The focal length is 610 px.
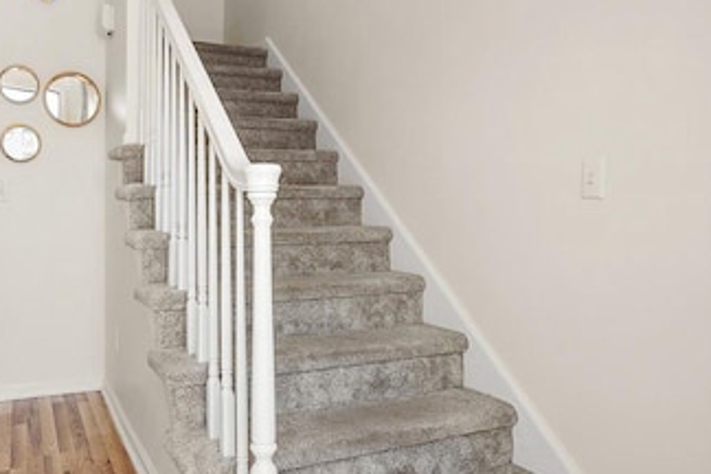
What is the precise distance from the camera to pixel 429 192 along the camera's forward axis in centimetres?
256

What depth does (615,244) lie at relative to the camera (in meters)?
1.83

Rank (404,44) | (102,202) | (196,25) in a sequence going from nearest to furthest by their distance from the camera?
1. (404,44)
2. (102,202)
3. (196,25)

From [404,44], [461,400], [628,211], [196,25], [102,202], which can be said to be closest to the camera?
[628,211]

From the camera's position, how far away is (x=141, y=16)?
259 cm

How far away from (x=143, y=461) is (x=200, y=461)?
0.87 m

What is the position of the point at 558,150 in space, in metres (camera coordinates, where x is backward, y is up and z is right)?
(-1.99, 0.28, 0.62)

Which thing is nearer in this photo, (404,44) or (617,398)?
(617,398)

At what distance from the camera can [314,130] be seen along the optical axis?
11.1 feet

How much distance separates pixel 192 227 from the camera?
1.89 metres

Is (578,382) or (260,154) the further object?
(260,154)

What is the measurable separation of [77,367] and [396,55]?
239cm

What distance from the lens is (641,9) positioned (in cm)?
173

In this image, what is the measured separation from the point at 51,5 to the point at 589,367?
312cm

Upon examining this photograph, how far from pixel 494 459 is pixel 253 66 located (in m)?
2.91

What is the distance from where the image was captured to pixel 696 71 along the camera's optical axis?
161 cm

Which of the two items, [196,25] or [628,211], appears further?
[196,25]

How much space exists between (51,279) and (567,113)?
271cm

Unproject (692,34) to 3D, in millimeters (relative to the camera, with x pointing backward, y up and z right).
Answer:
(-1618, 513, 827)

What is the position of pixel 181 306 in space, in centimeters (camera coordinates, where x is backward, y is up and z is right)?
(-193, -22, -57)

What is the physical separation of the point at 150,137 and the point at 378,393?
4.47 ft

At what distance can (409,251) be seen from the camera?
8.65ft

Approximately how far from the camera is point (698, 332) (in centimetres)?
165
